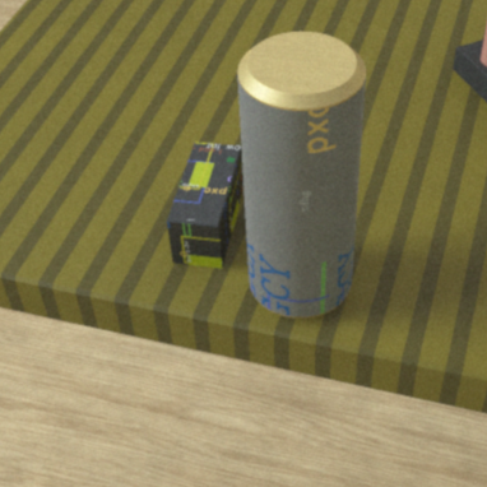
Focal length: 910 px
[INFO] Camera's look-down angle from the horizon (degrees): 44 deg
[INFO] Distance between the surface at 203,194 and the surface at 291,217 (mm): 86 mm
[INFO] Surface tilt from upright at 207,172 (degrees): 90 deg
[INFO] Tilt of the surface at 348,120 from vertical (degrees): 0 deg
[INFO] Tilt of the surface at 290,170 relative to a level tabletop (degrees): 90 deg
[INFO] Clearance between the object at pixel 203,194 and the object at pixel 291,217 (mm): 16 mm
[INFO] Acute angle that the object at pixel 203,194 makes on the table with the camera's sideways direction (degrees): 79 deg
